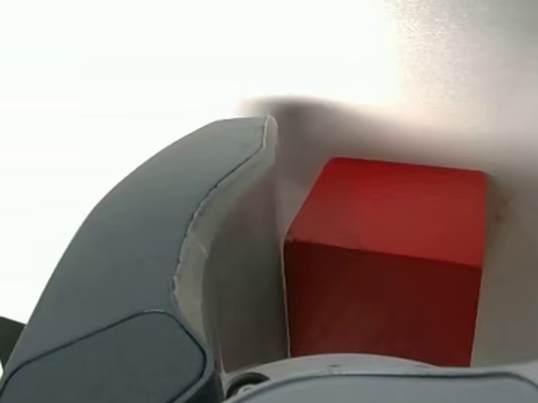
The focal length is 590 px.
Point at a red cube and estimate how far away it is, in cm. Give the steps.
Pixel: (384, 243)
Edges: (284, 254), (481, 268)
Size in the image = √((481 - 284)² + (268 - 254)²) = 197 px
True size ≈ 3.9 cm
Distance from the camera = focal length × true size / size in the image = 590 × 3.9 / 197 = 11.7 cm
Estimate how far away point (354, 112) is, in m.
0.148
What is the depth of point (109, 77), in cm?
16.6
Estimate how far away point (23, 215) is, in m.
0.205
